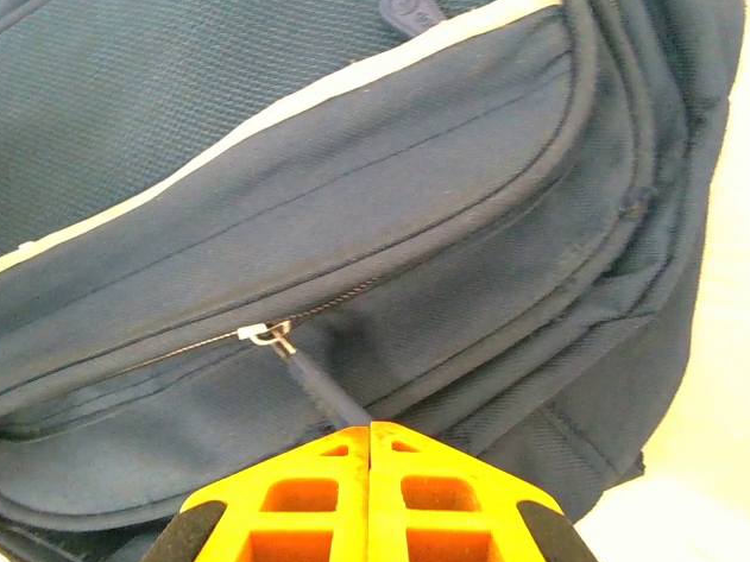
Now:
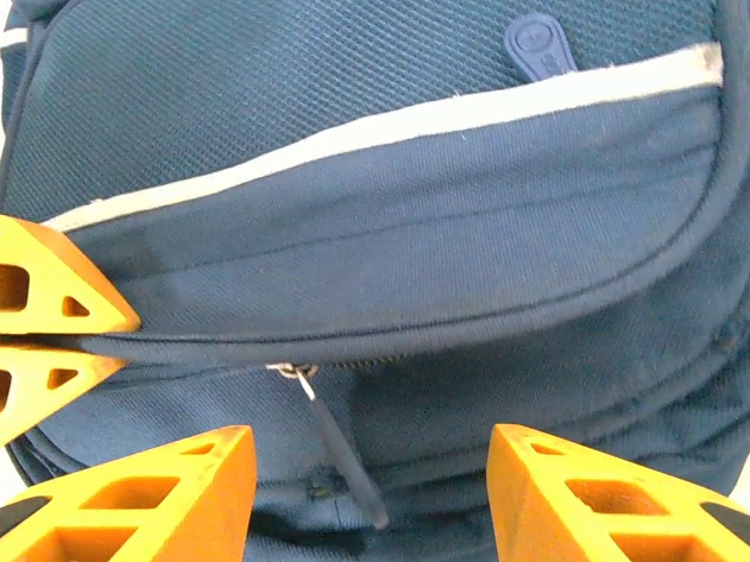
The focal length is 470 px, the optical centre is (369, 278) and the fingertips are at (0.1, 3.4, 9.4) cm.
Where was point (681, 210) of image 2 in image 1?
[557, 109]
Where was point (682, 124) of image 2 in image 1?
[540, 40]
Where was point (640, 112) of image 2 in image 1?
[505, 38]
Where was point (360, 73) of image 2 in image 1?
[264, 69]
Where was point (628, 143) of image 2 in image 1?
[502, 65]
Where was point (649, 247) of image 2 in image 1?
[541, 143]
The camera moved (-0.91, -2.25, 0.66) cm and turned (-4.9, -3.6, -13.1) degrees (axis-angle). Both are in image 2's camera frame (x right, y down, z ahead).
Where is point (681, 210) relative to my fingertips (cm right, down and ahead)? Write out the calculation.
In image 1: (557, 109)
Lens distortion: small
With the camera's turn undone = (557, 109) rotated by (4.9, 3.6, 13.1) degrees = (639, 111)
Shift in y = 111 - 210 = -99 px
Pixels from centre = 111 - 278 = -167 px
Depth = (focal length * move down - pixels from centre * move ahead) / shift = (470 * (-2.25) - (-167) * 0.66) / (-99) = (-1057.5 - (-110.22)) / (-99) = -947.28 / (-99) = 9.6 cm
Right of the camera = (x - centre x) * depth / focal length = (681 - 369) * 9.6 / 470 = 6.4 cm
Down from the camera = (y - centre y) * depth / focal length = (210 - 278) * 9.6 / 470 = -1.4 cm
From the fingertips = (right, down, depth) - fingertips = (6.4, -1.4, 9.6) - (0.1, 3.4, 9.4) = (6.3, -4.8, 0.2) cm
Would closing now pinch that exact spot? no
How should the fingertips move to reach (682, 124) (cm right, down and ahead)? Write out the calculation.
In image 1: (540, 40)
Lens distortion: small
With the camera's turn undone = (540, 40) rotated by (4.9, 3.6, 13.1) degrees = (642, 32)
Shift in y = 32 - 124 = -92 px
Pixels from centre = 32 - 278 = -246 px
Depth = (focal length * move down - pixels from centre * move ahead) / shift = (470 * (-2.25) - (-246) * 0.66) / (-92) = (-1057.5 - (-162.36)) / (-92) = -895.14 / (-92) = 9.7 cm
Right of the camera = (x - centre x) * depth / focal length = (682 - 369) * 9.7 / 470 = 6.5 cm
Down from the camera = (y - centre y) * depth / focal length = (124 - 278) * 9.7 / 470 = -3.2 cm
From the fingertips = (right, down, depth) - fingertips = (6.5, -3.2, 9.7) - (0.1, 3.4, 9.4) = (6.4, -6.6, 0.3) cm
Would closing now pinch that exact spot? no
